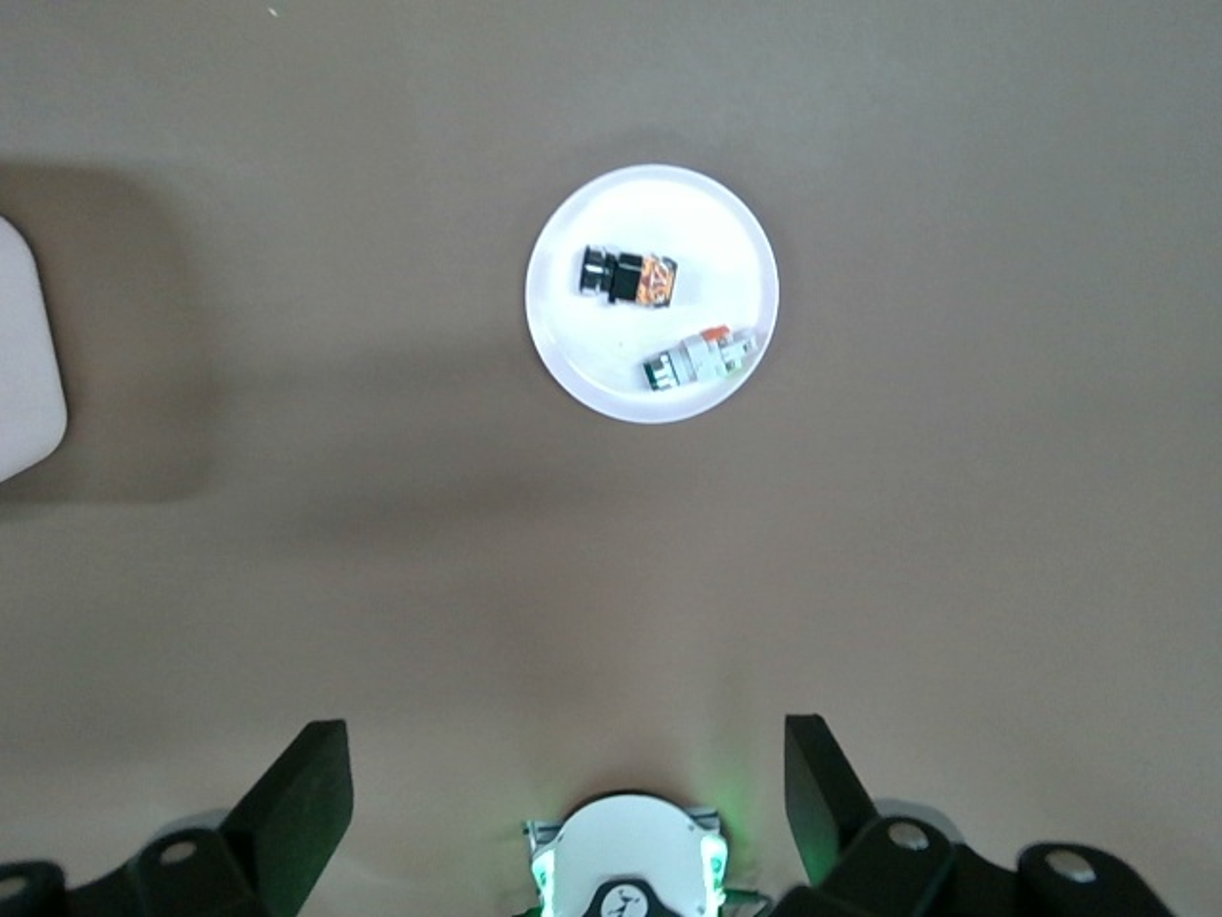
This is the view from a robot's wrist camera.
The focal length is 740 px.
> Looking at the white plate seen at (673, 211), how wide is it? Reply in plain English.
18.4cm wide.
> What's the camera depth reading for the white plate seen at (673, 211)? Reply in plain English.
That's 52.8cm.
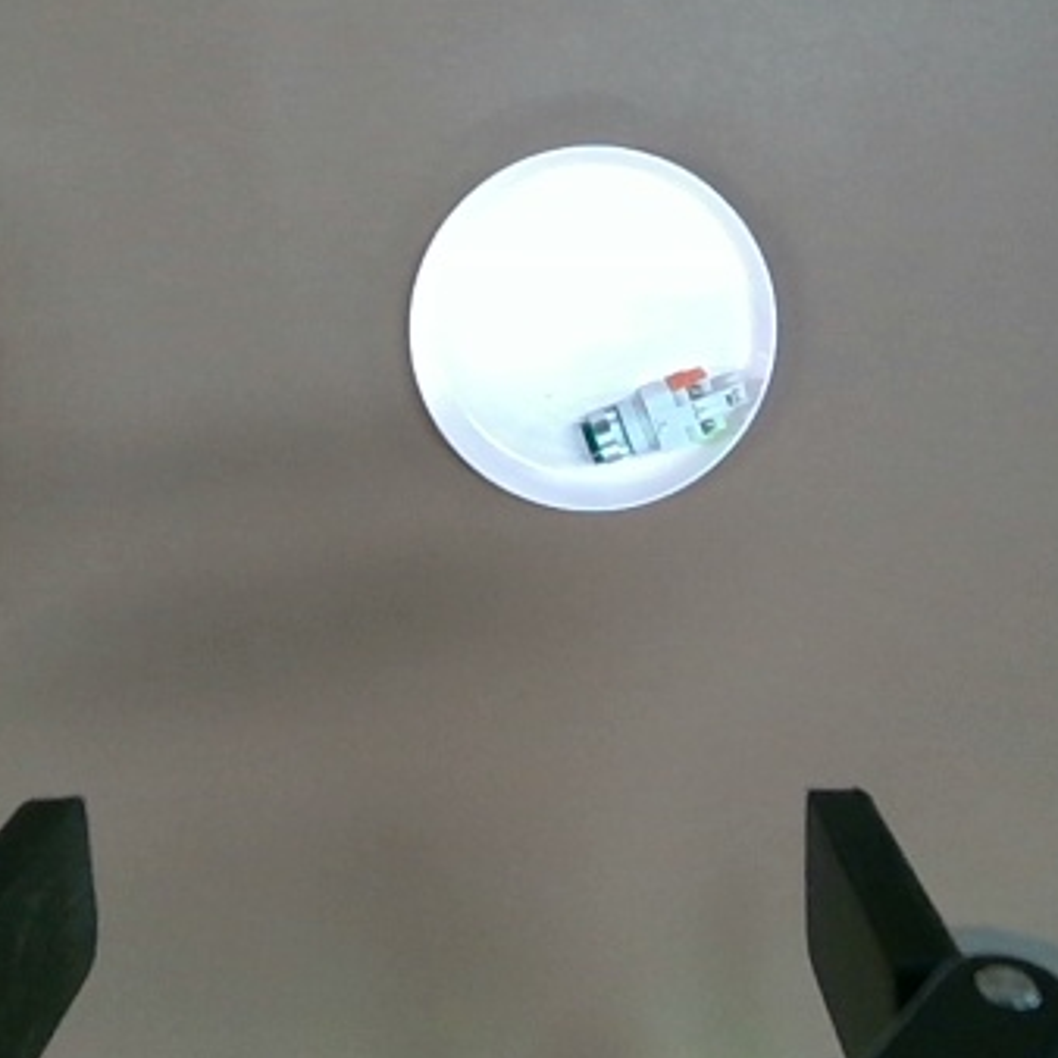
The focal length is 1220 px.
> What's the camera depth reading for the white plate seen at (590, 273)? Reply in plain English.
That's 61.6cm.
